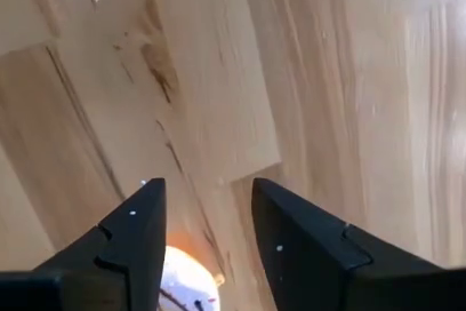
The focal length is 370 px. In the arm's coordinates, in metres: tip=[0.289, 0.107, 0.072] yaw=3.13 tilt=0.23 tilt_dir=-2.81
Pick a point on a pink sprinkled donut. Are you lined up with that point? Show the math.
Pink sprinkled donut: pixel (179, 288)
Spot straight below the gripper: (165, 120)
Error right in the image ~ 0.002 m
Error up in the image ~ -0.079 m
Image right, in the arm's axes = (cos(yaw), sin(yaw)) = (cos(3.13), sin(3.13)) = (-1.000, 0.012)
Image up, in the arm's axes = (-sin(yaw), cos(yaw)) = (-0.012, -1.000)
Move = error right * image right + error up * image up = 0.002 * (-1.000, 0.012) + (-0.079) * (-0.012, -1.000) = (-0.001, 0.079) m
New position = tip + move = (0.289, 0.107) + (-0.001, 0.079) = (0.288, 0.186) m
Length of the move = sqrt((-0.001)**2 + 0.079**2) = 0.079 m
Lined up (within 0.02 m)? 0.079 >= 0.02, so no
